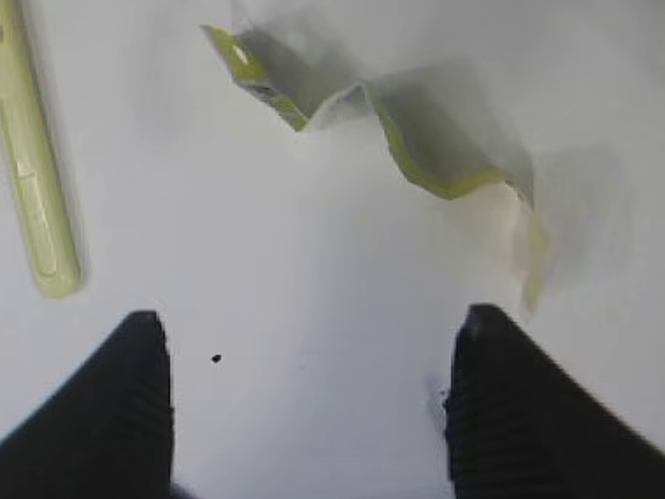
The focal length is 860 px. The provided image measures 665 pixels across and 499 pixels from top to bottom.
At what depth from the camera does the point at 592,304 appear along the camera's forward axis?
285 mm

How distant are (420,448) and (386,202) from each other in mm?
84

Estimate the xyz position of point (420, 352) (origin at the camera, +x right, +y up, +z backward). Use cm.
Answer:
(2.9, -3.4, -29.7)

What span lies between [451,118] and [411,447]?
112 millimetres

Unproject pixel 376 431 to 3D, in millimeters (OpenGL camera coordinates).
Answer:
(15, -61, -303)

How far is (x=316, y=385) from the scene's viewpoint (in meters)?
0.304

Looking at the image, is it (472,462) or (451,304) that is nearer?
(472,462)

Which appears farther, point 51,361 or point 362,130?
point 51,361

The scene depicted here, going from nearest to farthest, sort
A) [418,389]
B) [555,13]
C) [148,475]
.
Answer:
[148,475]
[555,13]
[418,389]

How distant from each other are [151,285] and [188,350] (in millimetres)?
26

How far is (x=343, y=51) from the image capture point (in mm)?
286

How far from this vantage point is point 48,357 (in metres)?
0.319

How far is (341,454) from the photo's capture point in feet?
1.006

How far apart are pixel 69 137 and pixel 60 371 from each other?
8.5cm

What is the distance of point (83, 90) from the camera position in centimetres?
30.3

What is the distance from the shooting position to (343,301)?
298 mm

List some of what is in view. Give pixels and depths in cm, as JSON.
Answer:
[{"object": "waste paper", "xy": [379, 116], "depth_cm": 27.8}, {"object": "pale yellow pen-shaped knife", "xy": [20, 136], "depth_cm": 30.3}]

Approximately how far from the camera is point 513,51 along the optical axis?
0.910 feet
